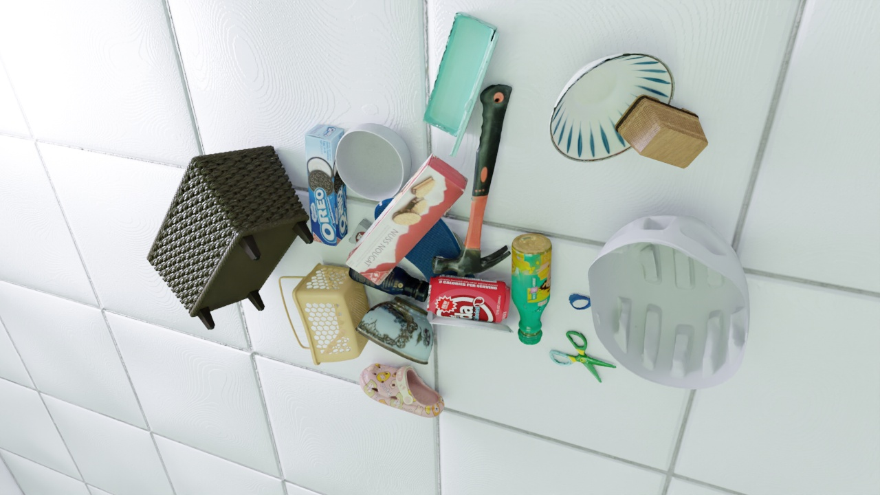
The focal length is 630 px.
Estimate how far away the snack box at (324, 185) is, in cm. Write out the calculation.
Endpoints: (323, 124), (328, 245)
Real span ~ 22.4 cm
Apparent span = sqrt((328 - 323)**2 + (245 - 124)**2) = 121 px
Distance from the camera = focal length * real span / apparent span = 630 * 22.4 / 121 = 116.6 cm
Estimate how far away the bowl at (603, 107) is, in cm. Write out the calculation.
Endpoints: (652, 56), (561, 155)
Real span ~ 18.4 cm
Apparent span = sqrt((652 - 561)**2 + (155 - 56)**2) = 134 px
Distance from the camera = focal length * real span / apparent span = 630 * 18.4 / 134 = 86.5 cm
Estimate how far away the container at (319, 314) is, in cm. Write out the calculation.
Endpoints: (318, 263), (318, 364)
Real span ~ 20.9 cm
Apparent span = 364 - 263 = 101 px
Distance from the camera = focal length * real span / apparent span = 630 * 20.9 / 101 = 130.4 cm
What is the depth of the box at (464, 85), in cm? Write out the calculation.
Endpoints: (492, 25), (450, 154)
Real span ~ 20.5 cm
Apparent span = sqrt((492 - 450)**2 + (154 - 25)**2) = 136 px
Distance from the camera = focal length * real span / apparent span = 630 * 20.5 / 136 = 95.0 cm
